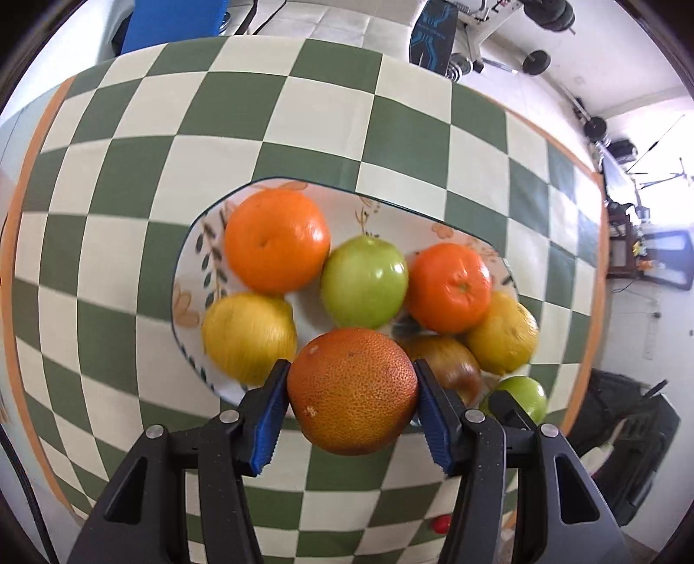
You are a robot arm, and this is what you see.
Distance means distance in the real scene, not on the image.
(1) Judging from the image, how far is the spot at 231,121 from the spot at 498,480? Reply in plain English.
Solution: The distance is about 25.4 cm.
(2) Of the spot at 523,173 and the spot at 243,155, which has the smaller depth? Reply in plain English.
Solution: The spot at 243,155 is closer.
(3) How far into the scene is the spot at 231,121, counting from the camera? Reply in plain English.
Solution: The depth is 16.5 cm.
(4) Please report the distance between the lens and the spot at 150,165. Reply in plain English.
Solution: The spot at 150,165 sits about 15.2 cm away.
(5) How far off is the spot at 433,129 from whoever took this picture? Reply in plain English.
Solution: Roughly 20.3 cm.
